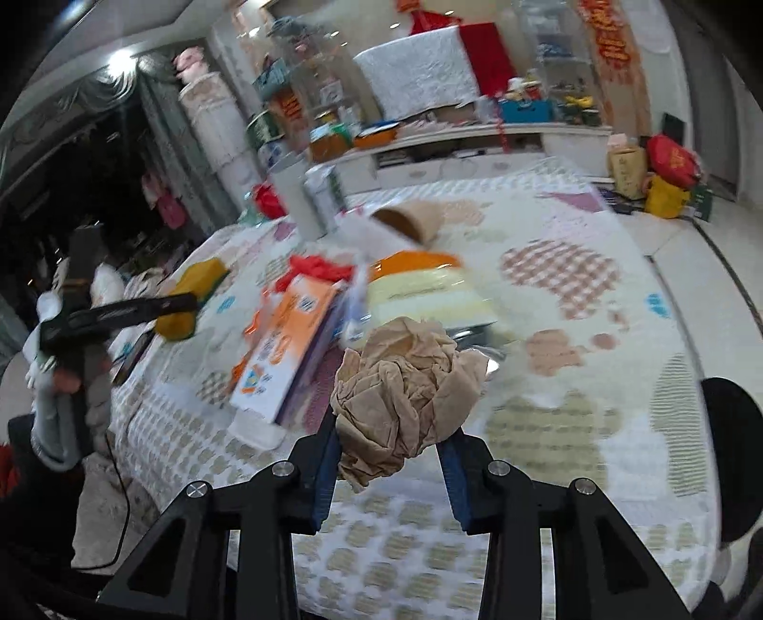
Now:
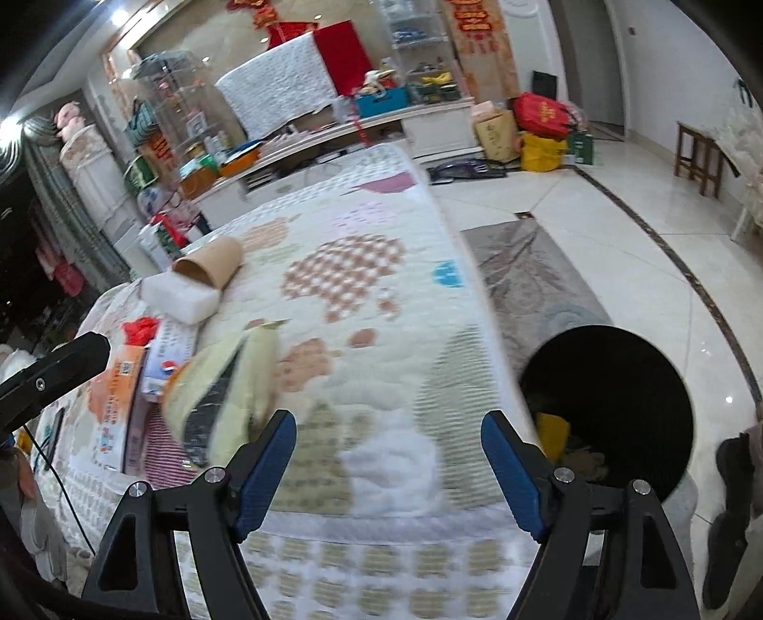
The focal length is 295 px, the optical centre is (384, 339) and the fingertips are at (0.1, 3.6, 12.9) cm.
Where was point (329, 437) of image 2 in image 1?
[586, 424]
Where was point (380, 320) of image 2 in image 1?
[615, 330]
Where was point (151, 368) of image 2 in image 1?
[352, 311]
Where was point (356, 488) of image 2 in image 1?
[611, 473]
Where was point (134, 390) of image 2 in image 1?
[317, 331]
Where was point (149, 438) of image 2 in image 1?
[315, 391]
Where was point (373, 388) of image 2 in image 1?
[621, 388]
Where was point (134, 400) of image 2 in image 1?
[316, 343]
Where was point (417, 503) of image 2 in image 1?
[654, 489]
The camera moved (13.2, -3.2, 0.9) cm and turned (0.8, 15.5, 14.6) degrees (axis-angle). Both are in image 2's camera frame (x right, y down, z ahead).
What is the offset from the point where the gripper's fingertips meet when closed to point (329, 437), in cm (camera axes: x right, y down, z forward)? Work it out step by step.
In image 1: (586, 424)
Lens distortion: too large to triangulate
Depth ≈ 17.5 cm
Right of the camera ≈ -3.4 cm
Down from the camera ≈ 6.1 cm
From the fingertips = (right, down, depth) - fingertips = (-3.4, 6.1, 17.5) - (0.1, 3.6, 12.9) = (-3.5, 2.5, 4.6) cm
Between the fingers? no
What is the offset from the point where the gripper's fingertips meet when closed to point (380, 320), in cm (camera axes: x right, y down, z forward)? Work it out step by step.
In image 1: (615, 330)
Lens distortion: too large to triangulate
Depth ≈ 22.8 cm
Right of the camera = (x - centre x) · depth / focal length = (380 - 384) · 22.8 / 295 = -0.3 cm
Down from the camera = (y - centre y) · depth / focal length = (320 - 339) · 22.8 / 295 = -1.5 cm
From the fingertips = (right, down, depth) - fingertips = (-0.3, -1.5, 22.8) - (0.1, 3.6, 12.9) = (-0.4, -5.1, 9.9) cm
Between the fingers? no
